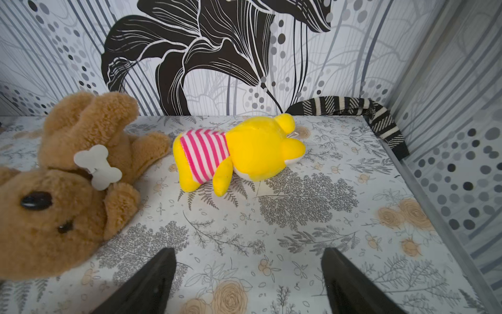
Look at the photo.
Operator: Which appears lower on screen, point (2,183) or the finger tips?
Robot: The finger tips.
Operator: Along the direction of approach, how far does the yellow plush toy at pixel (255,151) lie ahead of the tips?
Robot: 6.5 inches.
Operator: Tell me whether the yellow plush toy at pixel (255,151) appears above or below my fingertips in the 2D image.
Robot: Above.
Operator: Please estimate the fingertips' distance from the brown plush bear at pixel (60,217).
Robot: 8.4 inches.
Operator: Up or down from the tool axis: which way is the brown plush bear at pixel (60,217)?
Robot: Down.
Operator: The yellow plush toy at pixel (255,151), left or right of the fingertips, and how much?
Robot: Right: 0.3 inches.
